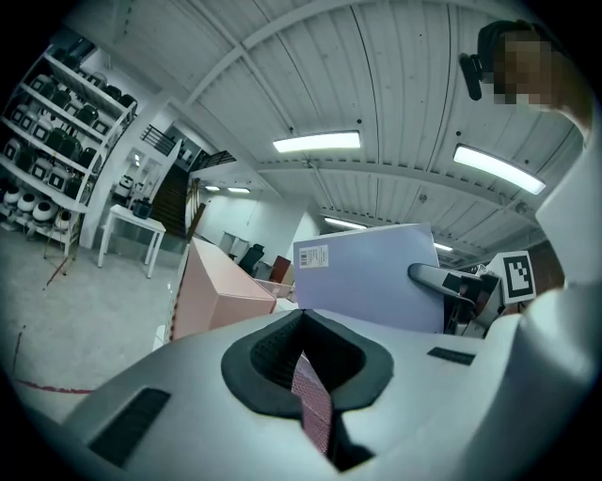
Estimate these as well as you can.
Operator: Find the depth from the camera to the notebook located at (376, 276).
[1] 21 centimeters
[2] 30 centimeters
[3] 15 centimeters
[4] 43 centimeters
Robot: 1
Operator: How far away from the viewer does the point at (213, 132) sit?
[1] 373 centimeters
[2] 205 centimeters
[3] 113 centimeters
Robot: 2
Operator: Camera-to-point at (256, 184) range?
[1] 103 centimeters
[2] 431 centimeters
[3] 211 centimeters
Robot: 2
